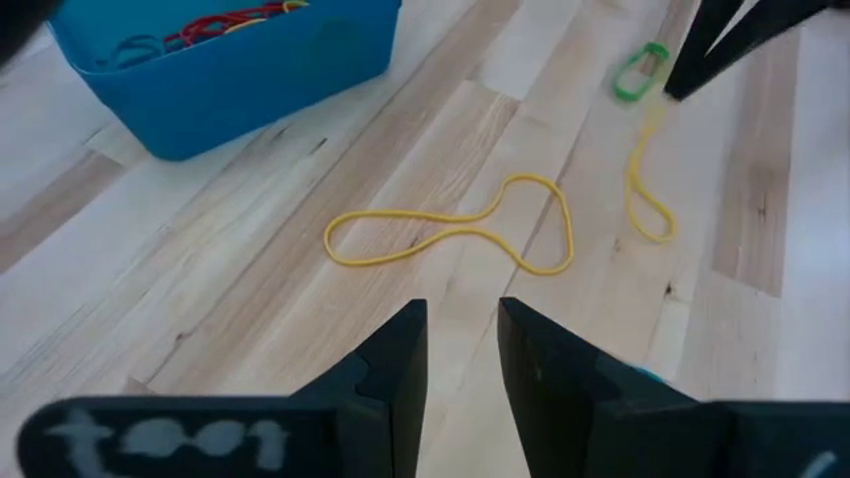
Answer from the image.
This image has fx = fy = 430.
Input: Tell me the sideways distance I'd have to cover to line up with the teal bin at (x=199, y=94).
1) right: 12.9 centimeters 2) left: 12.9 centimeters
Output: 2
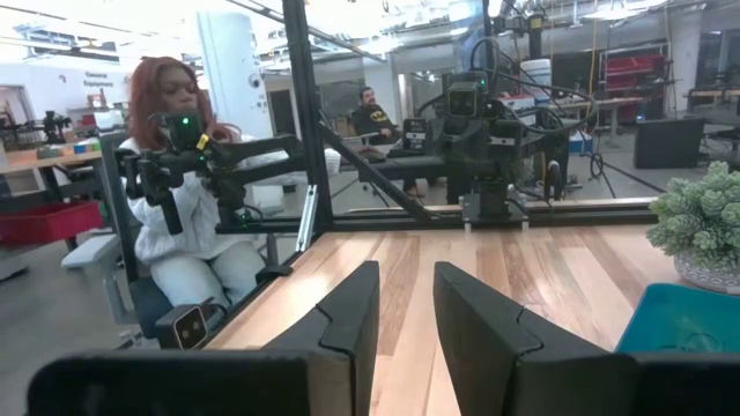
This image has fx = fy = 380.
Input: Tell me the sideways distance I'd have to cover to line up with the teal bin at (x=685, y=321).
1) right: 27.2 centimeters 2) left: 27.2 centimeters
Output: 1
